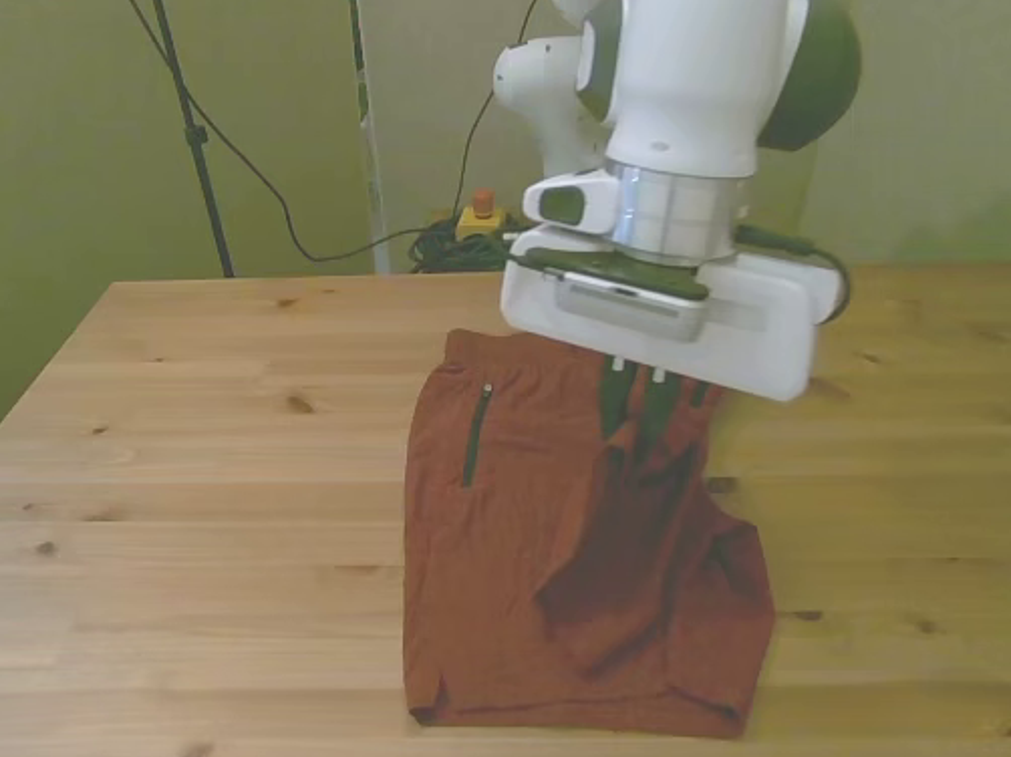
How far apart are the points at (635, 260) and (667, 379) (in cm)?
8.4
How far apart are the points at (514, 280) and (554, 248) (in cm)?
3.8
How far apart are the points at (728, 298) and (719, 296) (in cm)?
0.5
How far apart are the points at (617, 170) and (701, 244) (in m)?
0.07
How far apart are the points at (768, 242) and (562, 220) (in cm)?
11.9
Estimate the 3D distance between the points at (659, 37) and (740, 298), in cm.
15.4
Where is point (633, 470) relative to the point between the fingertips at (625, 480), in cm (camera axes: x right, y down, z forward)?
0.2, -1.0, -1.8
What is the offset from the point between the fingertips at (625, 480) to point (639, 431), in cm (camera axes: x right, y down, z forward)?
0.3, -3.7, -2.9
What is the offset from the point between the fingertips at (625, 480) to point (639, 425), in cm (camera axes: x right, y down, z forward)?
0.3, -4.2, -3.0
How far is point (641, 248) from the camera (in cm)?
45.6
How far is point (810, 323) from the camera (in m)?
0.45
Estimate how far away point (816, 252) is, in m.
0.45
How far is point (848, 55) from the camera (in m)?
0.49
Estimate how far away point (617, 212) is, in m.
0.46
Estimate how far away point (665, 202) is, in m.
0.44
